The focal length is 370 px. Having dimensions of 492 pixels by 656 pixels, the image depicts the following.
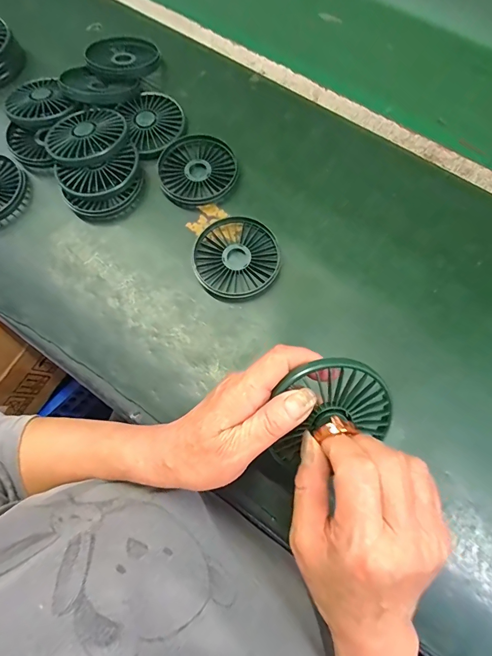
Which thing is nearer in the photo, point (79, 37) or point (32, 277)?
point (32, 277)

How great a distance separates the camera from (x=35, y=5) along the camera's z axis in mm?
523

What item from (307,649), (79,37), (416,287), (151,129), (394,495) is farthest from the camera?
(79,37)

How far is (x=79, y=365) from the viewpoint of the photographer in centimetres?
35.2

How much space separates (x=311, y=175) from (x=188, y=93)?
189 mm

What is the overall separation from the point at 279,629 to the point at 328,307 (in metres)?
0.26

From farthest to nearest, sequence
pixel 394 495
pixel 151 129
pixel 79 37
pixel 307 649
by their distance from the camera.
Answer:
pixel 79 37 > pixel 151 129 > pixel 307 649 > pixel 394 495

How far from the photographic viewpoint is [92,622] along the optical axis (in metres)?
0.18

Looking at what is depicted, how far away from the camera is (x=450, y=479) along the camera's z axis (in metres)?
0.31

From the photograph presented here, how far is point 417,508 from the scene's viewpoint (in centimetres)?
19.7

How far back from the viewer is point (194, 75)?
17.76 inches

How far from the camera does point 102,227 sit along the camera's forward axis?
39.6 cm

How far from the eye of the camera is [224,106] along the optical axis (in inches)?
17.23

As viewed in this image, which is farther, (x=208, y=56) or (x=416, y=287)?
(x=208, y=56)

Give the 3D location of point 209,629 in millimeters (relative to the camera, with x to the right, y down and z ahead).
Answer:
(-21, 172, 210)

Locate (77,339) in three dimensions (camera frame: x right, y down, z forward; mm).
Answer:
(-163, 12, 359)

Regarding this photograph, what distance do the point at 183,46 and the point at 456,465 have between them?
0.55 meters

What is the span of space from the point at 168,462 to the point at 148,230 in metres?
0.25

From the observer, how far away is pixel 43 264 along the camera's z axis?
385 mm

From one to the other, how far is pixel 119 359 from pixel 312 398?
20.4cm

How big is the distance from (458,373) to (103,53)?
542mm

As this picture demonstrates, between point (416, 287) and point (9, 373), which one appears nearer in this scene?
point (416, 287)

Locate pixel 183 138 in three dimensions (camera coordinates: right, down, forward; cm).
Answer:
(-7.1, -21.4, 41.7)
